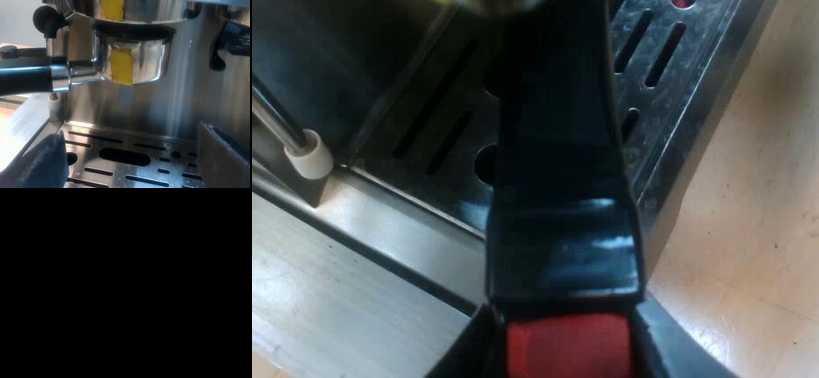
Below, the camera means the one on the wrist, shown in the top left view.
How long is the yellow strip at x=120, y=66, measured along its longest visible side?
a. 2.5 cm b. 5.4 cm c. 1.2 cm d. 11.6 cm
a. 2.5 cm
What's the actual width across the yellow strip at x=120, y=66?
1.6 cm
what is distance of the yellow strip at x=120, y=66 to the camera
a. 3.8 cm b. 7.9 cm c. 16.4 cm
c. 16.4 cm
